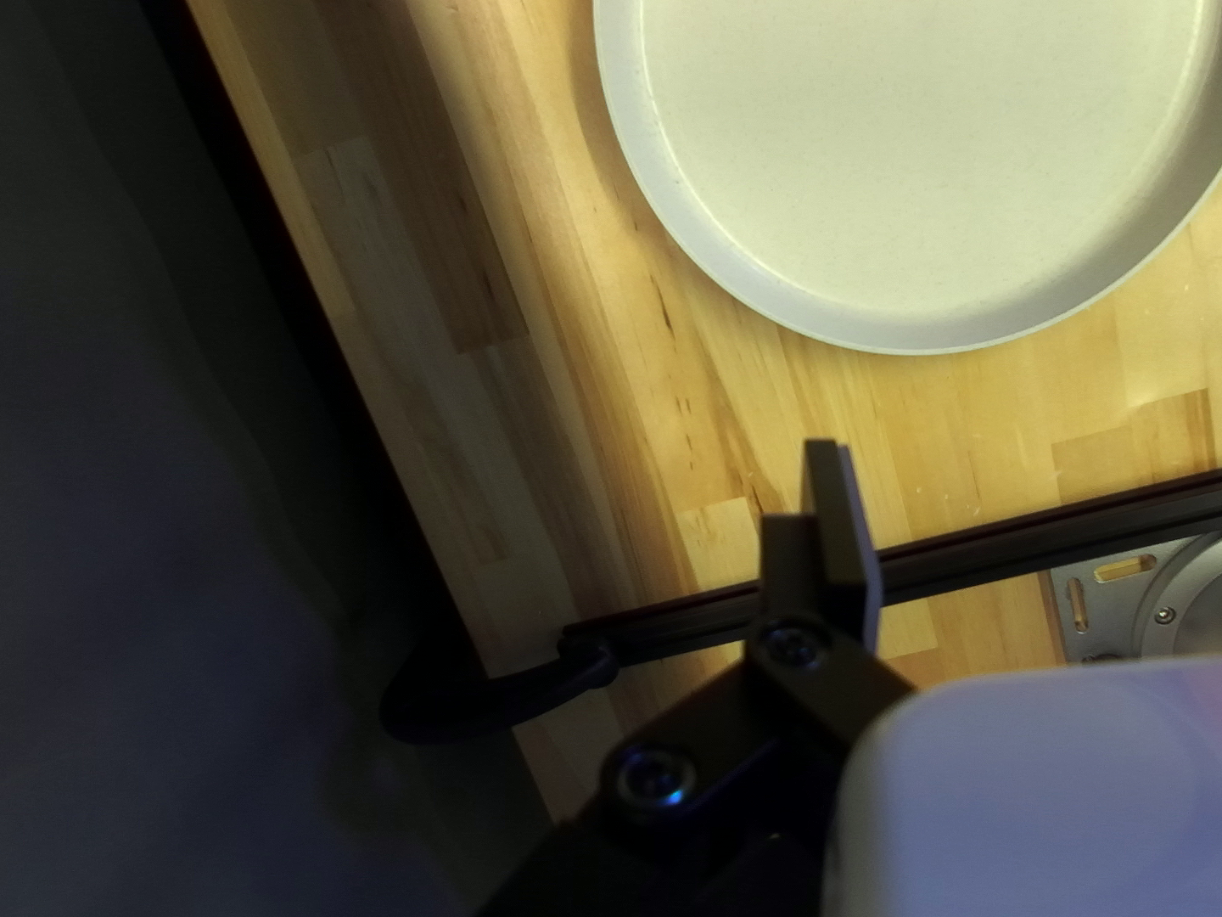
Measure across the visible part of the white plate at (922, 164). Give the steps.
Actual size ≈ 22.4 cm
Opposite edges: (636, 176), (1216, 176)
Size in pixels = 1216 - 636 = 580 px
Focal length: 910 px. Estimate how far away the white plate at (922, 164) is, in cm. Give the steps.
Depth = focal length × actual size / size in pixels = 910 × 22.4 / 580 = 35.1 cm
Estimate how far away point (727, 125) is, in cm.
35.7
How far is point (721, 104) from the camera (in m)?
0.35
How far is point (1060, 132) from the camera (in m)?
0.36
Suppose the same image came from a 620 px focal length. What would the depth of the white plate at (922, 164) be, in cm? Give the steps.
Depth = focal length × actual size / size in pixels = 620 × 22.4 / 580 = 23.9 cm
